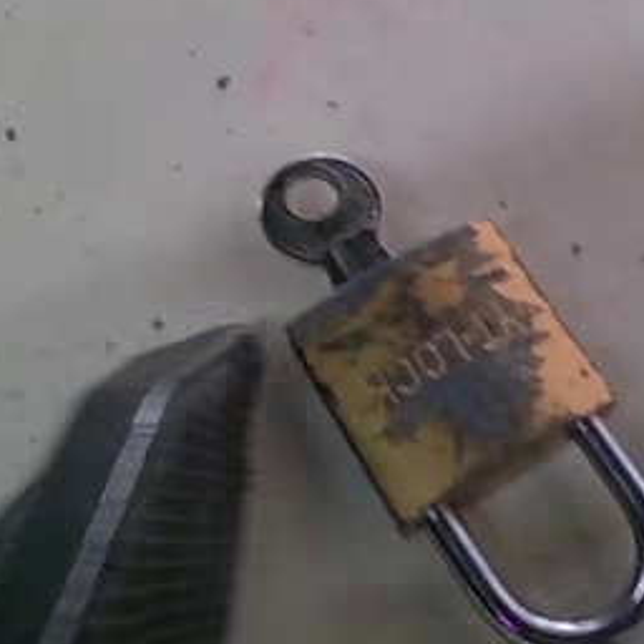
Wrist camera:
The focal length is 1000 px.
how big is the padlock lengthwise
[inches] Digits only. Answer: 2.4
I need the width of the padlock. [inches] Digits only. Answer: 0.9
